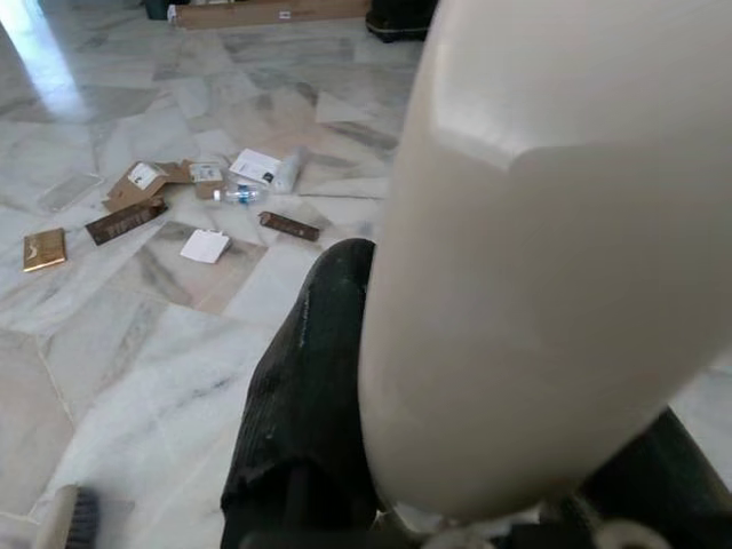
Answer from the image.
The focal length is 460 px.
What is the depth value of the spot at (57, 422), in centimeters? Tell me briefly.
Relative to the camera, the spot at (57, 422) sits at a depth of 84.9 cm.
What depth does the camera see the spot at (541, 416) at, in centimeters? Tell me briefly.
From where the picture was taken, the spot at (541, 416) is about 6.6 cm away.
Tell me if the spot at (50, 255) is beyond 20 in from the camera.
yes
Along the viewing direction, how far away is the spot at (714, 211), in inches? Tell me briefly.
Measured from the camera, the spot at (714, 211) is 2.0 in away.
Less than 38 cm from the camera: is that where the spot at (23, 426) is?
no
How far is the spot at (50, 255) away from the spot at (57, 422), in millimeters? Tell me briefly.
The real-world distance between the spot at (50, 255) and the spot at (57, 422) is approximately 455 mm.
